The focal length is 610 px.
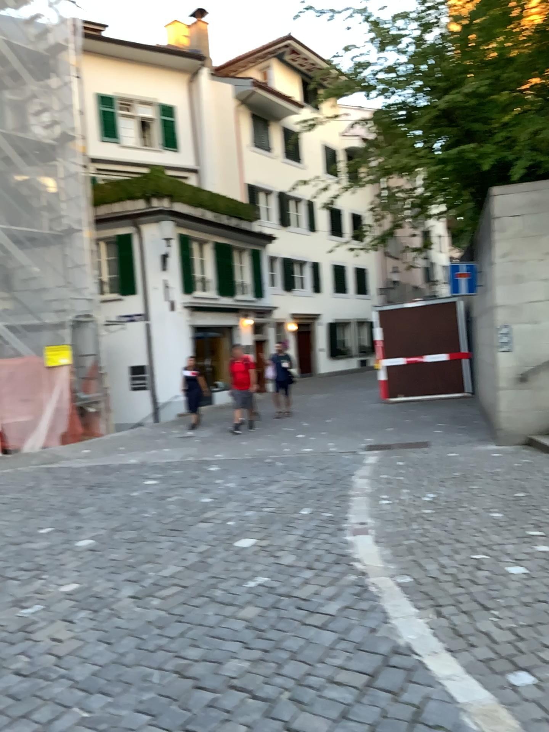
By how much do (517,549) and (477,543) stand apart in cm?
27

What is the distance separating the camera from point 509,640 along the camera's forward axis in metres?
2.83

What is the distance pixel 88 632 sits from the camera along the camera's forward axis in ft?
10.7

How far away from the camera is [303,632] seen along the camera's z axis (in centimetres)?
311

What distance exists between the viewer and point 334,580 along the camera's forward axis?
150 inches

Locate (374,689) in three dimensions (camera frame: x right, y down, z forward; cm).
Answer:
(42, 139, 256)

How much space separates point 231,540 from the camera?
4.74 meters

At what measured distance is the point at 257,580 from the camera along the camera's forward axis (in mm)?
3867

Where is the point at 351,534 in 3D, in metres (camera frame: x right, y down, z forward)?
(0.60, 1.35, 4.68)

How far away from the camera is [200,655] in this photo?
2928 mm

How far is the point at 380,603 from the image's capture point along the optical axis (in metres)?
3.40

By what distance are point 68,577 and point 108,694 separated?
5.31 feet

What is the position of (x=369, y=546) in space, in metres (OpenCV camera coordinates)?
(0.69, 1.35, 4.39)

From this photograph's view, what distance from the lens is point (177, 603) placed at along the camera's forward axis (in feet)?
11.7
